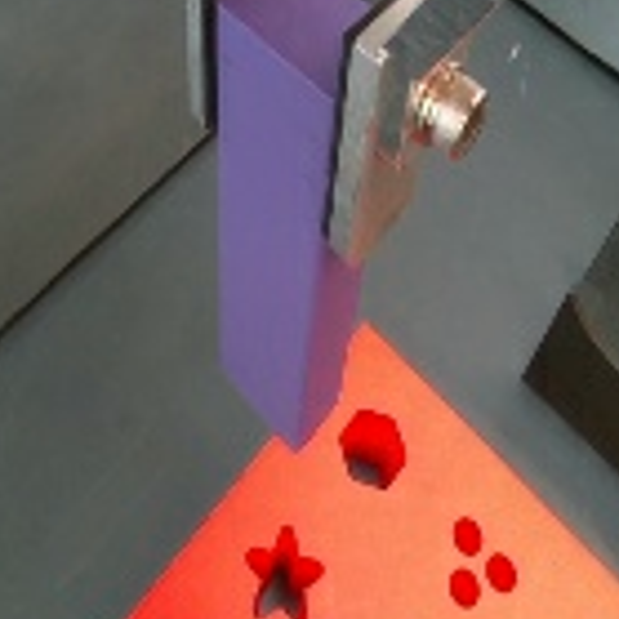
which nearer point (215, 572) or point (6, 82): Point (215, 572)
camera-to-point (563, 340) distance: 416 millimeters
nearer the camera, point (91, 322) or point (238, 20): Point (238, 20)
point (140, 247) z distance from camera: 465 millimeters
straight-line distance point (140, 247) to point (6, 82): 115 millimeters
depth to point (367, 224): 137 millimeters
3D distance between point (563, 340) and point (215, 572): 223 millimeters
